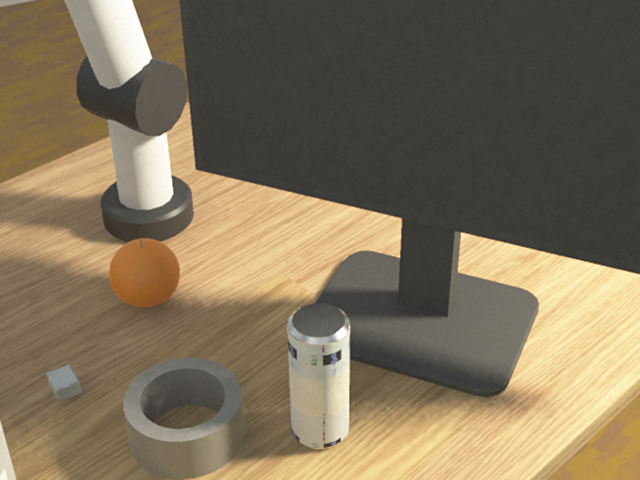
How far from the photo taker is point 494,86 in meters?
0.884

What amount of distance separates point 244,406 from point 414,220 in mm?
243

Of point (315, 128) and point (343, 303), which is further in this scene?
point (343, 303)

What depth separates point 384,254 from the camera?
1152mm

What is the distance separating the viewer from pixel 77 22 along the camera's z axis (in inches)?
40.76

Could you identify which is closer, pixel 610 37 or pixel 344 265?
pixel 610 37

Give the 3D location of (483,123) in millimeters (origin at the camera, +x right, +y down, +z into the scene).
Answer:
(145, -103, 908)

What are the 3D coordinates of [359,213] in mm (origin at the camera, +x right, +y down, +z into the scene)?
(48, -32, 1237)

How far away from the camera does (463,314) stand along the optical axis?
1067 millimetres

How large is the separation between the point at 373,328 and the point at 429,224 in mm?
130

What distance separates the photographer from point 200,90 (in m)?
1.019

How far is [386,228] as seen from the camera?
1.211 m

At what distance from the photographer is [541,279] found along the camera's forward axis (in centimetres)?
113.0

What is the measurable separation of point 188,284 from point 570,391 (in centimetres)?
42.2

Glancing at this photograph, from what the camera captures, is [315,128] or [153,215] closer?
[315,128]

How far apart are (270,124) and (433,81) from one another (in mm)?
181

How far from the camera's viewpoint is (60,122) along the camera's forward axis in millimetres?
3119
